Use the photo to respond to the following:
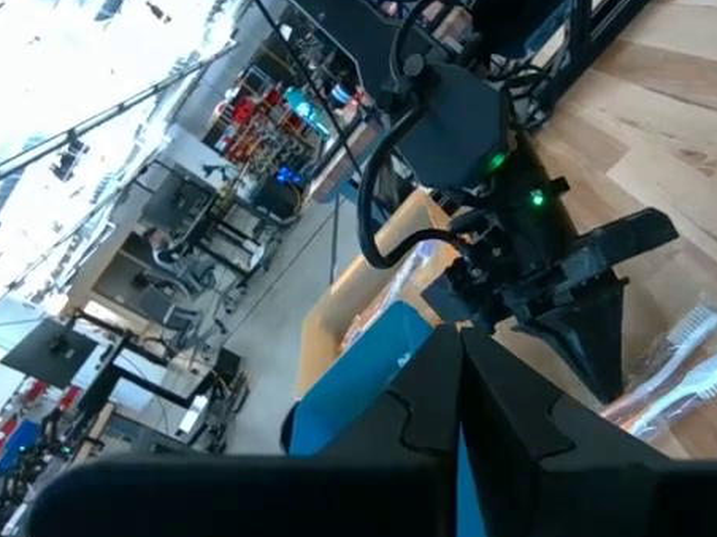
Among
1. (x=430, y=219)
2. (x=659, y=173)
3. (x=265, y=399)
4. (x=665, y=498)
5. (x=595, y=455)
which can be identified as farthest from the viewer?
(x=265, y=399)

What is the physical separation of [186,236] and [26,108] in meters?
1.702

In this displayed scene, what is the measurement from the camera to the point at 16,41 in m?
4.202

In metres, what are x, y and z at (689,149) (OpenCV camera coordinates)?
(0.264, -0.095, 0.380)

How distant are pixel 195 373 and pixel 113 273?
4.226 ft

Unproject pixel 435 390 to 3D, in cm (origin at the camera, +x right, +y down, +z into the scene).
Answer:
(1.1, 1.8, 7.4)

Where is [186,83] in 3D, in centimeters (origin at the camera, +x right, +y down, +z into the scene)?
(-166.6, -182.2, 524.2)

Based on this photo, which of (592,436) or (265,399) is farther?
(265,399)

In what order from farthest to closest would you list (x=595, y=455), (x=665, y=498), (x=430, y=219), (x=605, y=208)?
(x=430, y=219) → (x=605, y=208) → (x=595, y=455) → (x=665, y=498)

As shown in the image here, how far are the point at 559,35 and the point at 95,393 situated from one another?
3914 mm

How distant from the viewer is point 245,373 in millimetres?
4519

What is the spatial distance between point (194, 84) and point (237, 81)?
428mm

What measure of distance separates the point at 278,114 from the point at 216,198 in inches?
45.44

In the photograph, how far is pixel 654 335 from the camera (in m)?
0.315

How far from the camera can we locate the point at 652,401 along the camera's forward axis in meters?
0.290

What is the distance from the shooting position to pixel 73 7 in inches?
172.52

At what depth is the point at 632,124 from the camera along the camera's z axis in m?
0.464

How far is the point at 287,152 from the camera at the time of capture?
597.0 cm

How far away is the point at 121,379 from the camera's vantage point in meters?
4.192

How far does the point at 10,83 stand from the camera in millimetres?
4265

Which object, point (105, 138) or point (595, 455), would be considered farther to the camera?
point (105, 138)

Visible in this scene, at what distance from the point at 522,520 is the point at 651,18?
25.60 inches

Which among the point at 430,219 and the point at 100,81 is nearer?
the point at 430,219
